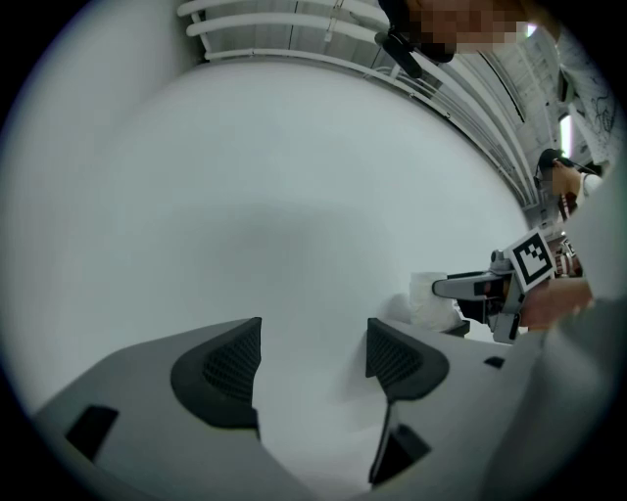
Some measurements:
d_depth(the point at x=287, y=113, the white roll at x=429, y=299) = 5.6 in
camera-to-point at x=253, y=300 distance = 8.1 in
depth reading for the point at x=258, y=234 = 9.1 in
